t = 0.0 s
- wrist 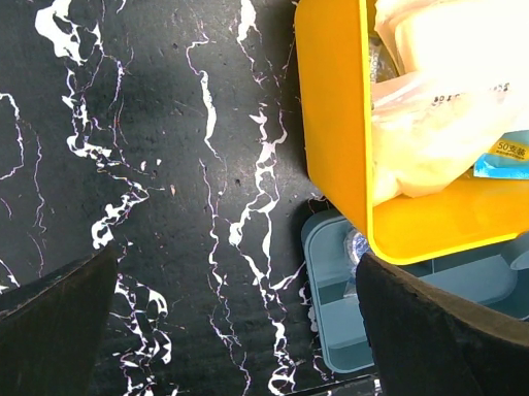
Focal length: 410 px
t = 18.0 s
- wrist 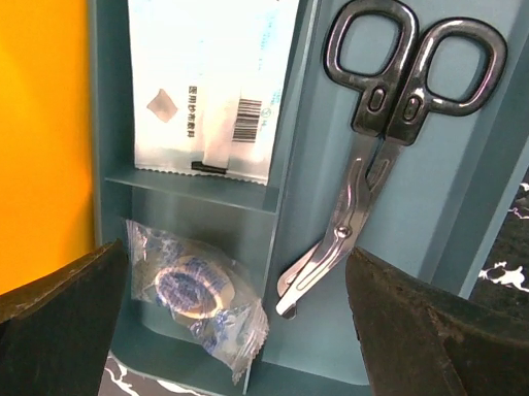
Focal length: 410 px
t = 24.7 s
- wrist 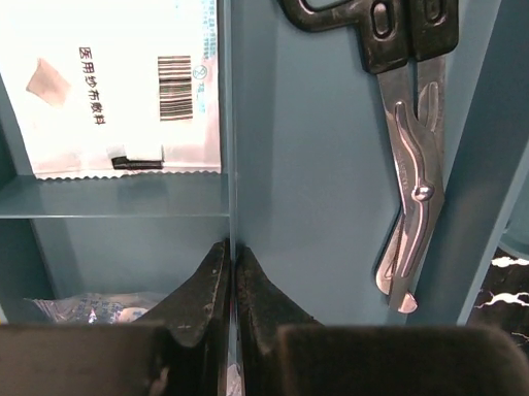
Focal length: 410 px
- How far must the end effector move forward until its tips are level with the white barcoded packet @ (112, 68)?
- 2.1 cm.
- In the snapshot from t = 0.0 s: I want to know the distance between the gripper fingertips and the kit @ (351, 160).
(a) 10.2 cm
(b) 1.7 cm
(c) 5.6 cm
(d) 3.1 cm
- a
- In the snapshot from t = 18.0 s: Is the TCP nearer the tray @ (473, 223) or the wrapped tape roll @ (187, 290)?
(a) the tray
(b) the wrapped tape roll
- b
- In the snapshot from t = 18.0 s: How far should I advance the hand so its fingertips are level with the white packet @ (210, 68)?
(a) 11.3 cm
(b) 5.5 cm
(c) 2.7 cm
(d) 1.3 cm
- b
